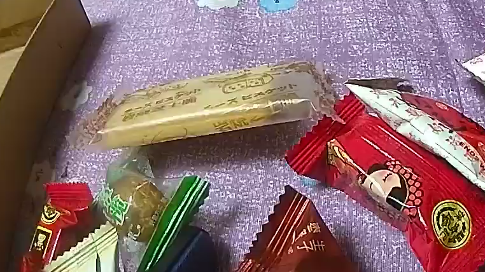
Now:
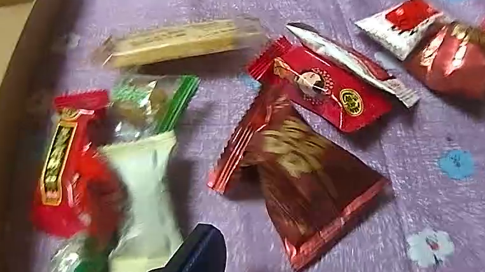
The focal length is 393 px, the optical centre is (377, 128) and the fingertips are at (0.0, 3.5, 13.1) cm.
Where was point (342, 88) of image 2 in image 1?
[437, 200]
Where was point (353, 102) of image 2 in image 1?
[455, 224]
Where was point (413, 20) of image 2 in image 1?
out of view
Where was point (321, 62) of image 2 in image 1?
[405, 149]
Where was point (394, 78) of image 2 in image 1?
out of view
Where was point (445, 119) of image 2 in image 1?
out of view
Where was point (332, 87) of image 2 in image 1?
[419, 201]
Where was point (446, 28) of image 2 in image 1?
out of view
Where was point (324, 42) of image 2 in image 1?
[409, 115]
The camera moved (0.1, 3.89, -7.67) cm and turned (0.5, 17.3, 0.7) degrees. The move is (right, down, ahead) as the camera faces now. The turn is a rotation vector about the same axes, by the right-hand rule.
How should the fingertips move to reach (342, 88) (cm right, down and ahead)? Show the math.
Same point in image 1: (437, 200)
Lens distortion: small
With the camera's turn undone = (437, 200) rotated by (-0.5, -17.3, -0.7) degrees = (318, 204)
Parallax in y = 204 - 88 = 116 px
Pixels from centre = 204 - 128 = 76 px
Depth = (focal length * move down - pixels from centre * move ahead) / parallax = (393 * 3.89 - 76 * (-7.67)) / 116 = (1528.77 - (-582.92)) / 116 = 2111.69 / 116 = 18.2 cm
Right of the camera = (x - centre x) * depth / focal length = (342 - 377) * 18.2 / 393 = -1.6 cm
Down from the camera = (y - centre y) * depth / focal length = (88 - 128) * 18.2 / 393 = -1.9 cm
From the fingertips = (right, down, depth) - fingertips = (-1.6, -1.9, 18.2) - (0.0, 3.5, 13.1) = (-1.6, -5.4, 5.1) cm
If I closed now, would that point be between the fingertips? no
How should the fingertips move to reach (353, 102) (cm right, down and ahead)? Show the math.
Same point in image 1: (455, 224)
Lens distortion: small
With the camera's turn undone = (455, 224) rotated by (-0.5, -17.3, -0.7) degrees = (336, 226)
Parallax in y = 226 - 102 = 124 px
Pixels from centre = 226 - 128 = 98 px
Depth = (focal length * move down - pixels from centre * move ahead) / parallax = (393 * 3.89 - 98 * (-7.67)) / 124 = (1528.77 - (-751.66)) / 124 = 2280.43 / 124 = 18.4 cm
Right of the camera = (x - centre x) * depth / focal length = (353 - 377) * 18.4 / 393 = -1.1 cm
Down from the camera = (y - centre y) * depth / focal length = (102 - 128) * 18.4 / 393 = -1.2 cm
From the fingertips = (right, down, depth) - fingertips = (-1.1, -1.2, 18.4) - (0.0, 3.5, 13.1) = (-1.1, -4.7, 5.3) cm
If I closed now, would that point be between the fingertips? no
